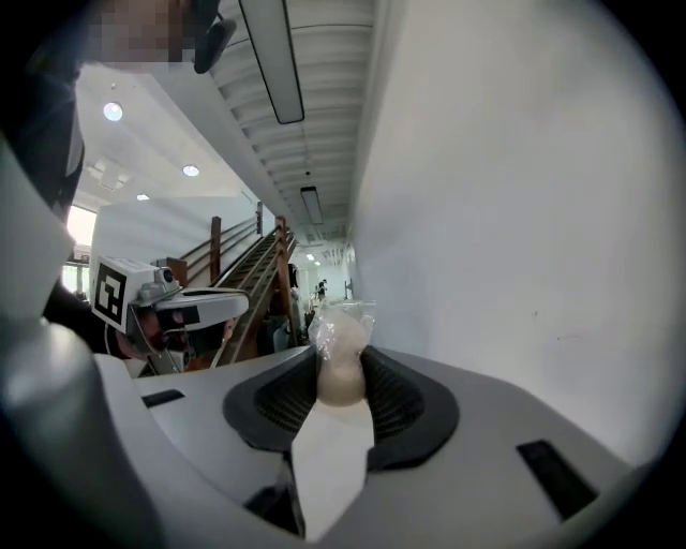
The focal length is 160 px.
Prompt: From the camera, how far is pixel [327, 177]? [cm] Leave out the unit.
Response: 214.8

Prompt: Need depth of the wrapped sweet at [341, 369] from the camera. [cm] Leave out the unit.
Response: 10.2

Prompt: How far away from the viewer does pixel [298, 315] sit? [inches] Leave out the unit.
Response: 124.9

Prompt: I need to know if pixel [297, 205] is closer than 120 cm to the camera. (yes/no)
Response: No.

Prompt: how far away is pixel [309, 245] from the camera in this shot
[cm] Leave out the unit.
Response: 424.7

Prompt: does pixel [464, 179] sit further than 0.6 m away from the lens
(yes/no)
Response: No.

